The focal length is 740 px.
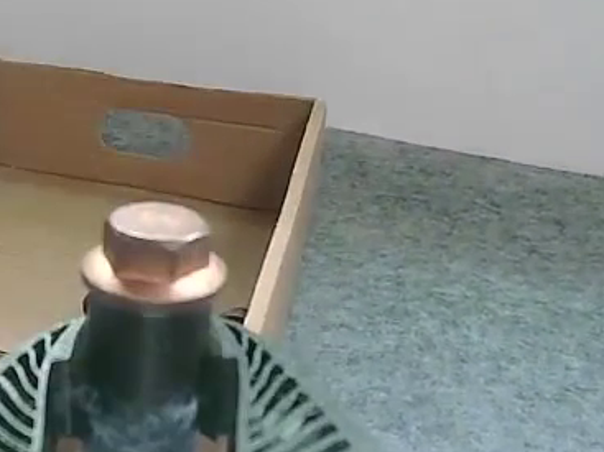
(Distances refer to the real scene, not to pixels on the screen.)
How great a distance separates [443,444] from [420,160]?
20.7 cm

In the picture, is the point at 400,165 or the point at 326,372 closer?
the point at 326,372

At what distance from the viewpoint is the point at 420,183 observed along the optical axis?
1.393ft

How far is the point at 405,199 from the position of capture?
41.0cm

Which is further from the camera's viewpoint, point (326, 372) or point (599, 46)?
point (599, 46)

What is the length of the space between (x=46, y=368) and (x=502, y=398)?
0.751ft

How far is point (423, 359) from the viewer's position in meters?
0.313

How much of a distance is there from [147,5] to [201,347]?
38.3cm

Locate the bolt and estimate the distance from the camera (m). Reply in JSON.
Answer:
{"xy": [157, 252], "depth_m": 0.102}

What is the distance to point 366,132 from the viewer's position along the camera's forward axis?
466mm

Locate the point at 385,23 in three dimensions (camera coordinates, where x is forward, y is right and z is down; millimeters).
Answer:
(425, 48, -115)

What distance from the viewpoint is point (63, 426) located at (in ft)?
0.356

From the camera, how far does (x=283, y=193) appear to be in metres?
0.371

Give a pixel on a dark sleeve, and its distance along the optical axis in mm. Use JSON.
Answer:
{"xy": [140, 398], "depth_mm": 108}

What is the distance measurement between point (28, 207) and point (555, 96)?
11.61 inches

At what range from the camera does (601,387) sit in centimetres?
30.9

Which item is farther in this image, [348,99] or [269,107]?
[348,99]

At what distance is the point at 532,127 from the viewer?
1.442 feet

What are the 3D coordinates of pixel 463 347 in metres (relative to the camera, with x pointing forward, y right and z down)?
(0.320, 0.067, 0.051)
